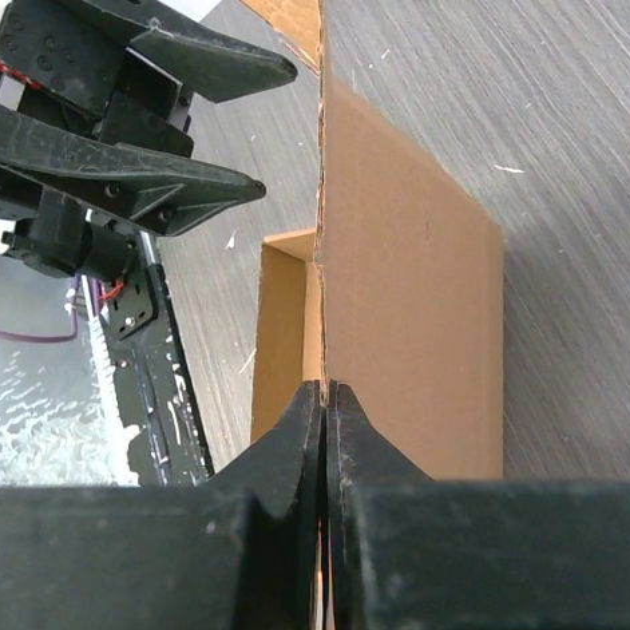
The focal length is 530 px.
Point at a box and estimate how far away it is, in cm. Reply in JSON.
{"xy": [383, 300], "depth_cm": 19.9}
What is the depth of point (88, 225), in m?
0.58
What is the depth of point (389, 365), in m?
0.20
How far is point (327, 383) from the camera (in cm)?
14.1
